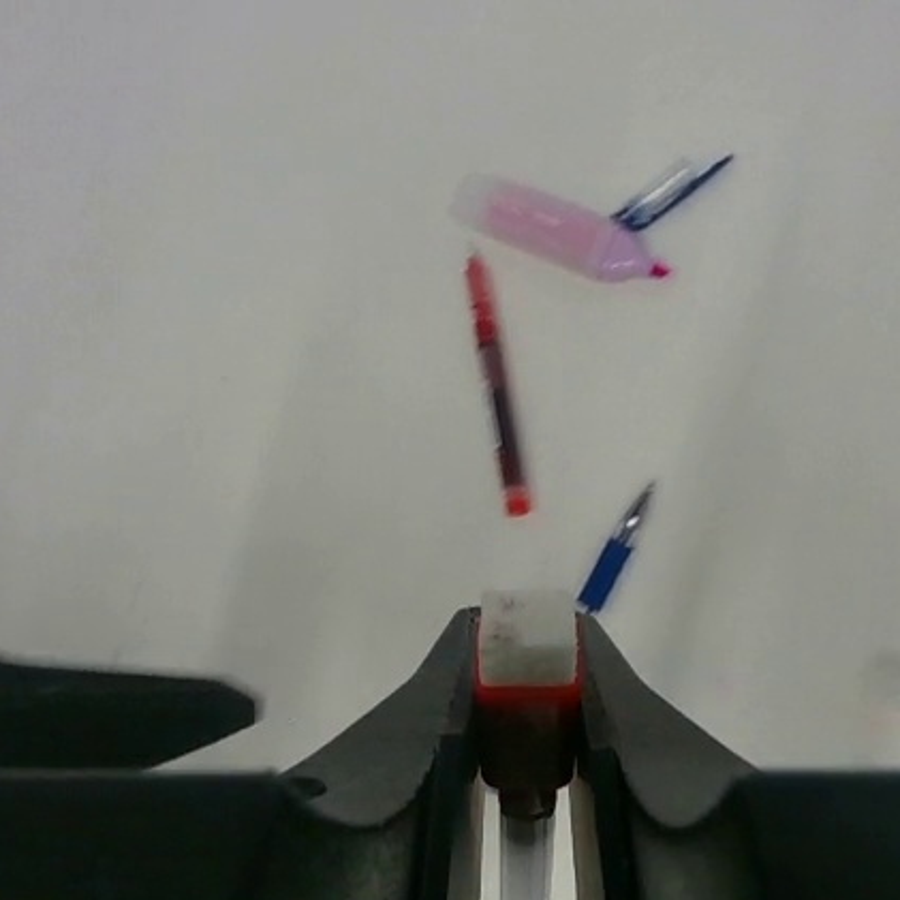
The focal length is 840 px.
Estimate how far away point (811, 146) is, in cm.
31.5
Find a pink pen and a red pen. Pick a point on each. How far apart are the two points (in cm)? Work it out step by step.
Pink pen: at (563, 234), depth ≈ 34.4 cm
Red pen: at (477, 278), depth ≈ 36.3 cm
Difference in the image plane ≈ 3.9 cm
Depth difference = 36.3 - 34.4 = 1.9 cm
Total distance = sqrt(difference in the image plane^2 + depth difference^2) = sqrt(3.9^2 + 1.9^2) = 4.3 cm
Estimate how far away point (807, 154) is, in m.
0.32
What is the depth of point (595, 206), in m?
0.35
